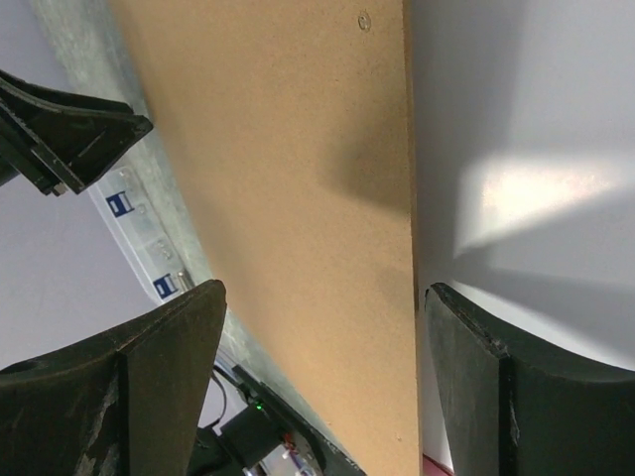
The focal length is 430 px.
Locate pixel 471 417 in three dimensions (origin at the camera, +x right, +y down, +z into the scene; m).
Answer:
(0.035, 0.041, 0.095)

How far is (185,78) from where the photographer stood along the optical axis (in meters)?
0.274

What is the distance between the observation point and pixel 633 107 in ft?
0.300

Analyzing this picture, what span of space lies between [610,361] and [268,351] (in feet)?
1.138

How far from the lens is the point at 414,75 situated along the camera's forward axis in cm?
13.5

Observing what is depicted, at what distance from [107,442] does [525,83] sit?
123 mm

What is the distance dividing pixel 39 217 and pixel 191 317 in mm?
615

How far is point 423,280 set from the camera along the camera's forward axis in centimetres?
18.2

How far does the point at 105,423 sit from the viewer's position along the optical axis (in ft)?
0.253

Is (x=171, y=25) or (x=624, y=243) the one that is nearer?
(x=624, y=243)

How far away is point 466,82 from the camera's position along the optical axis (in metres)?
0.122

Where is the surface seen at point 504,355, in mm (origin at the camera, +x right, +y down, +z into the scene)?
(36, 22, 80)

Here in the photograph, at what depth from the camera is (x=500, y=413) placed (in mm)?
78

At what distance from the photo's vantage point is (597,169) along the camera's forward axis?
0.341 feet

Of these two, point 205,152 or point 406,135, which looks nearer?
point 406,135

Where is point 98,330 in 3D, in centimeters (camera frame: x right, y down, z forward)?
(-34.2, 14.6, 69.3)

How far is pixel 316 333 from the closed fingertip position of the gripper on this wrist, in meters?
0.148

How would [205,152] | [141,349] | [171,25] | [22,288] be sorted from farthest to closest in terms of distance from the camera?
[22,288] → [205,152] → [171,25] → [141,349]

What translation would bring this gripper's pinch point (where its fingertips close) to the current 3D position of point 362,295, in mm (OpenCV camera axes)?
(19, 9, 54)

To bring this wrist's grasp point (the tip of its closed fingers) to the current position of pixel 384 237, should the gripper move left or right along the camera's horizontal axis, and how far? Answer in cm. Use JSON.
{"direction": "right", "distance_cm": 2.3}

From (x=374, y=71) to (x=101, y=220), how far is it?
2.084ft

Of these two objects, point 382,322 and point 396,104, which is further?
point 382,322

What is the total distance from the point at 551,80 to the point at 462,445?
93 millimetres

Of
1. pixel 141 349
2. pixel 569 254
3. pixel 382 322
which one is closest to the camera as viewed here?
pixel 141 349

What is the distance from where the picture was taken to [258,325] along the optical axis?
1.385 ft

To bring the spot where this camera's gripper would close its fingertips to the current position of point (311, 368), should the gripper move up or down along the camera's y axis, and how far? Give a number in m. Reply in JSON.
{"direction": "down", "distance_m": 0.084}

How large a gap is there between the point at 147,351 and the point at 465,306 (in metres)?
0.078
